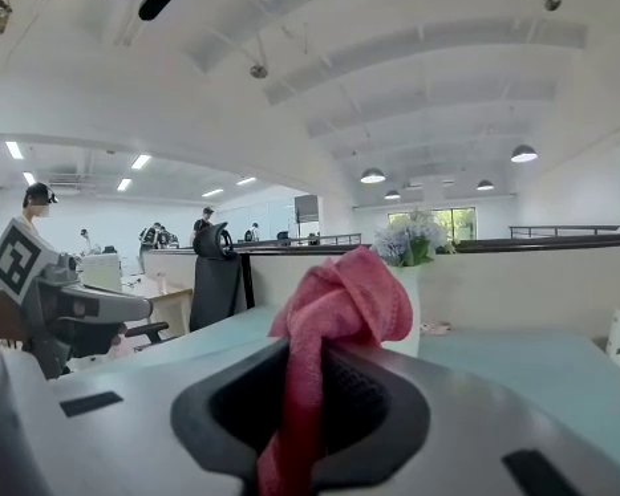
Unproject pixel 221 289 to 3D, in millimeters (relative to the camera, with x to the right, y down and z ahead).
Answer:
(-392, 187, 830)

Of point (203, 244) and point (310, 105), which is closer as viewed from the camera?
point (203, 244)

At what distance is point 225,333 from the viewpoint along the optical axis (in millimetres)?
618

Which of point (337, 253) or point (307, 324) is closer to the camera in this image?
point (307, 324)

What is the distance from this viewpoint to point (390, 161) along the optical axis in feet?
15.717

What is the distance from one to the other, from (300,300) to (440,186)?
20.209 ft

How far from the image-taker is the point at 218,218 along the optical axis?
5335 millimetres

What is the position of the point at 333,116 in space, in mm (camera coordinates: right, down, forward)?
(501, -2741, 3643)

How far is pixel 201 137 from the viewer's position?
2.332 metres

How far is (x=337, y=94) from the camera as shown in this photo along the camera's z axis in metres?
3.063

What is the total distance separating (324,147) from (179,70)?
360.1 centimetres

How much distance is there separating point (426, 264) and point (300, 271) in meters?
0.460

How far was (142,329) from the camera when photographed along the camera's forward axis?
84.2cm

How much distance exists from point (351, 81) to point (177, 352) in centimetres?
403.5

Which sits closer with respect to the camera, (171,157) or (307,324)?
(307,324)

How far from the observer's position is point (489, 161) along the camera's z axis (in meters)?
3.842

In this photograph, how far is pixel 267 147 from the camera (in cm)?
337.2

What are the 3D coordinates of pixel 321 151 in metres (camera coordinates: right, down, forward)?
(0.306, -2.449, 4.736)

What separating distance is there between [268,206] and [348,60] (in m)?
3.831

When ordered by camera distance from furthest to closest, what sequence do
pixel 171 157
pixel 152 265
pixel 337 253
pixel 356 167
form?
pixel 356 167
pixel 171 157
pixel 152 265
pixel 337 253

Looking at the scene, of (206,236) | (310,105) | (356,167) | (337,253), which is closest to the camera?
(337,253)

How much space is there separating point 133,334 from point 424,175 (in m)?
6.316

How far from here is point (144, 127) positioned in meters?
1.694
